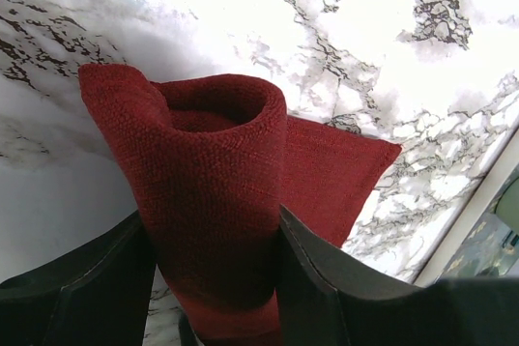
The napkin near (208,179) appears at a camera distance of 9.8 cm.
